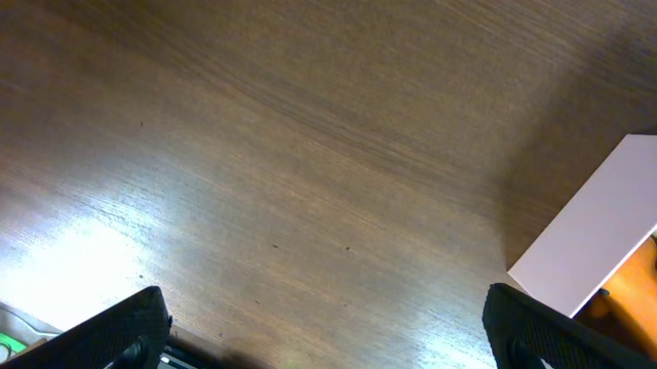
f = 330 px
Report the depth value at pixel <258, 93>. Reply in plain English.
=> Looking through the camera, pixel <258, 93> is about 0.363 m away.
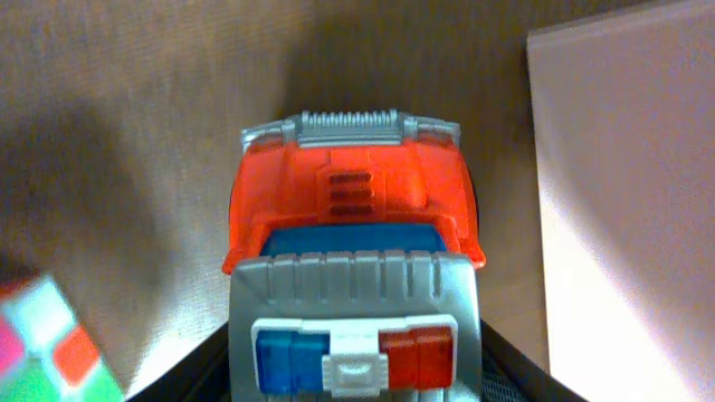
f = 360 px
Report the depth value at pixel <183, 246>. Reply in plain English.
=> Looking through the camera, pixel <183, 246> is about 0.124 m away.
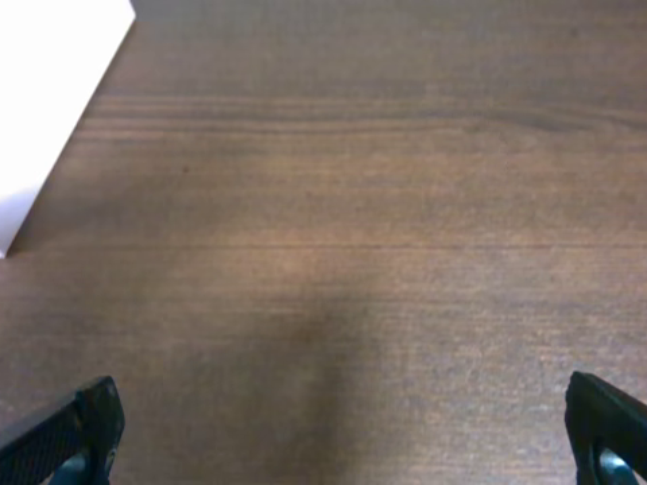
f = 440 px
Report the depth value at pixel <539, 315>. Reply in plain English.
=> Looking through the camera, pixel <539, 315> is about 0.187 m away.
